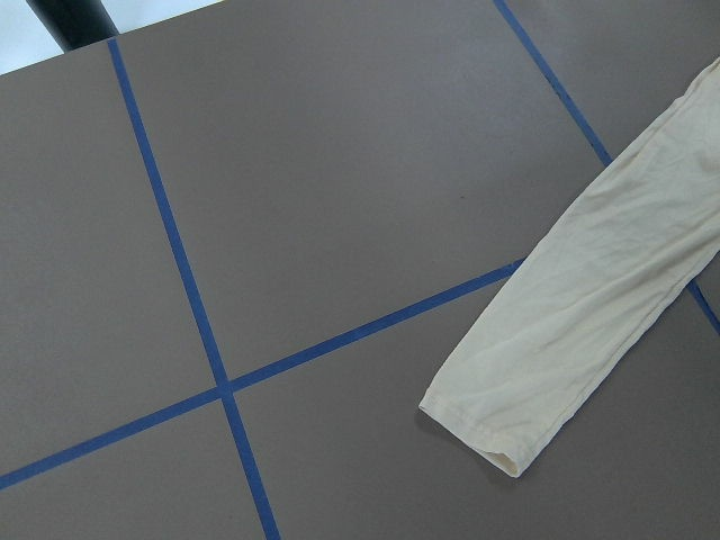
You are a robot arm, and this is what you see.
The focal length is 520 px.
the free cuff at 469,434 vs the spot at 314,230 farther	The spot at 314,230.
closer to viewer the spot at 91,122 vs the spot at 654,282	The spot at 654,282.
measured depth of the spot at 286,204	48 centimetres.
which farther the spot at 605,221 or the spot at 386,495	The spot at 605,221.
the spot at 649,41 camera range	54 centimetres.
